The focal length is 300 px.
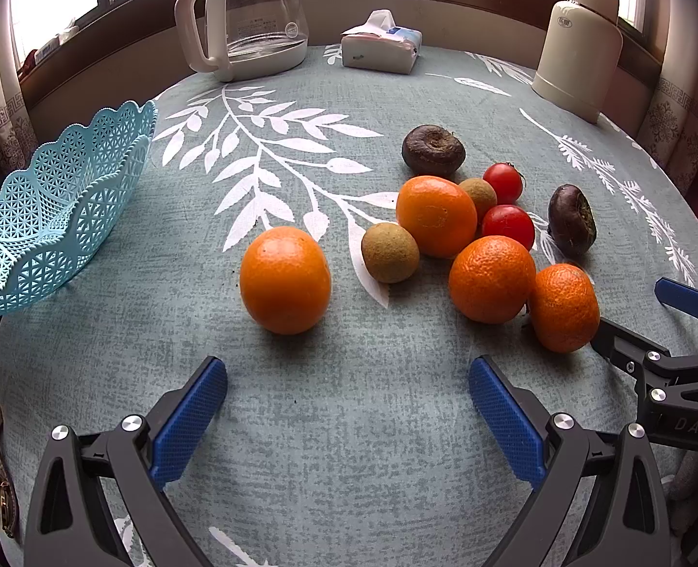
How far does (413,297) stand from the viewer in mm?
134

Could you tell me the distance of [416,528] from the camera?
0.077 m

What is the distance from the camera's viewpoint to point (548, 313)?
103mm

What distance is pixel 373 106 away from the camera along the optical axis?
23.9 centimetres

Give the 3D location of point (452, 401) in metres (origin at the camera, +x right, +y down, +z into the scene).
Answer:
(0.040, 0.046, 0.105)

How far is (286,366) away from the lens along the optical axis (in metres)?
0.114

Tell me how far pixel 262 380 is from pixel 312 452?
0.113 feet

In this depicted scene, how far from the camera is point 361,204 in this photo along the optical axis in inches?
6.59

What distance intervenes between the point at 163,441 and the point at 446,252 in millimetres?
134

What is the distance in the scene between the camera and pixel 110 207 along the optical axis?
0.115 meters

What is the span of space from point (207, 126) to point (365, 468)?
28.5 centimetres

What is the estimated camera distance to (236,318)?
4.96 inches

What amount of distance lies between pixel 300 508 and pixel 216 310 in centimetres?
9.2

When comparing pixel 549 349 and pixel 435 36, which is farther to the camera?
pixel 435 36

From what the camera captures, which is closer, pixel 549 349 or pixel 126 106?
pixel 549 349

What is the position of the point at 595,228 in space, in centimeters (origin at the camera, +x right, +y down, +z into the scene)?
(15.6, -3.3, 13.9)

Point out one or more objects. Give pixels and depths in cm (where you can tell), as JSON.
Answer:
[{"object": "tissue pack", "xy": [381, 45], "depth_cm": 28.6}, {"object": "cream thermos jug", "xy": [580, 45]}, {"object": "grey-green tablecloth", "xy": [349, 443], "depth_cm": 9.6}, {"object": "glass kettle", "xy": [247, 16]}, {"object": "light blue lattice basket", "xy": [53, 210]}, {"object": "lone orange", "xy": [285, 279], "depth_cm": 10.2}]
